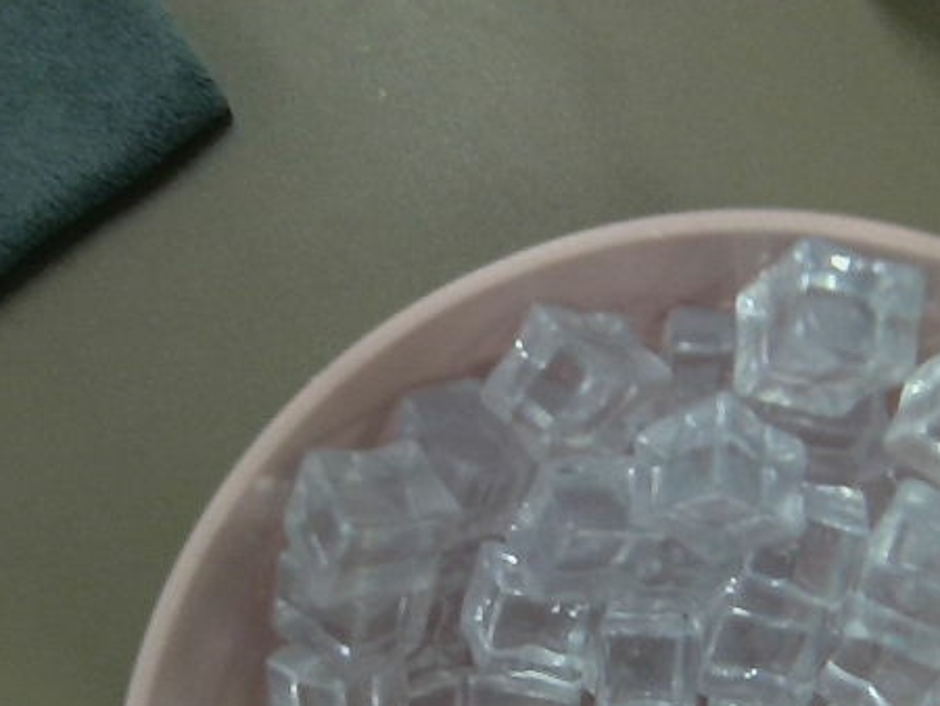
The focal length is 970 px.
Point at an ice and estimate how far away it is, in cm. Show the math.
Position in the image: (828, 318)
Opposite edges: (736, 307), (915, 350)
Size in the image = √((915 − 736)² + (350 − 307)²) = 184 px
Real size ≈ 3.0 cm
Distance from the camera = focal length × real size / size in the image = 970 × 3.0 / 184 = 15.8 cm
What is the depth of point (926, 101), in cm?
25.2
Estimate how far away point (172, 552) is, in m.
0.255
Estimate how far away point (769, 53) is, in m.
0.255
